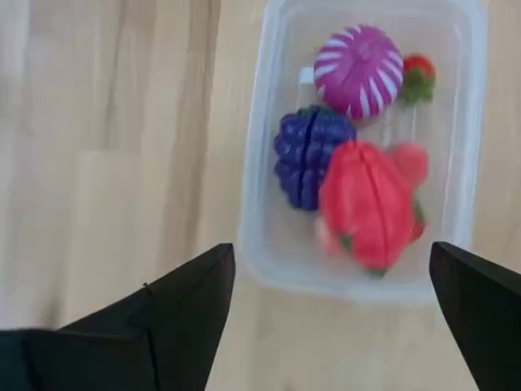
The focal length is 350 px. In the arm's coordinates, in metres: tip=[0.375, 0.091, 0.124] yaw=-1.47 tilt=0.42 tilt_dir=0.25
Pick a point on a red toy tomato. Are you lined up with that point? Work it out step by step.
Red toy tomato: at (372, 223)
Where the gripper would land: (326, 238)
Gap right in the image ≈ 0.022 m
Gap up in the image ≈ 0.010 m
Image right, in the arm's axes = (cos(yaw), sin(yaw)) = (cos(-1.47), sin(-1.47)) = (0.101, -0.995)
Image up, in the arm's axes = (-sin(yaw), cos(yaw)) = (0.995, 0.101)
Move = gap right * image right + gap up * image up = 0.022 * (0.101, -0.995) + 0.010 * (0.995, 0.101) = (0.012, -0.021) m
Goal = tip + move = (0.375, 0.091) + (0.012, -0.021) = (0.387, 0.070) m
Distance to move = sqrt(0.012^2 + (-0.021)^2) = 0.024 m
Lined up (within 0.02 m)? 0.024 >= 0.02, so no
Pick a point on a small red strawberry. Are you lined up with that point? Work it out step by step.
Small red strawberry: at (420, 72)
Where the gripper would land: (326, 238)
Gap right in the image ≈ 0.058 m
Gap up in the image ≈ 0.103 m
Image right, in the arm's axes = (cos(yaw), sin(yaw)) = (cos(-1.47), sin(-1.47)) = (0.101, -0.995)
Image up, in the arm's axes = (-sin(yaw), cos(yaw)) = (0.995, 0.101)
Move = gap right * image right + gap up * image up = 0.058 * (0.101, -0.995) + 0.103 * (0.995, 0.101) = (0.108, -0.047) m
Goal = tip + move = (0.375, 0.091) + (0.108, -0.047) = (0.483, 0.044) m
Distance to move = sqrt(0.108^2 + (-0.047)^2) = 0.118 m
Lined up (within 0.02 m)? 0.118 >= 0.02, so no
